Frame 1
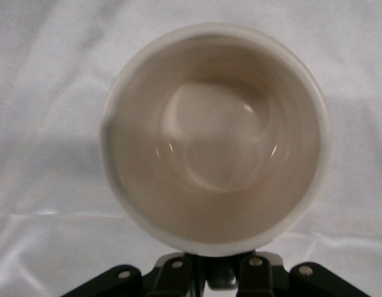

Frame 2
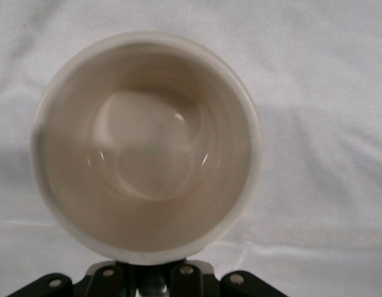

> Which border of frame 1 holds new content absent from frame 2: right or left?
left
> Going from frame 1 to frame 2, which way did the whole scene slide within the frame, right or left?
left
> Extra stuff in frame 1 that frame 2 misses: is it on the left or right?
left
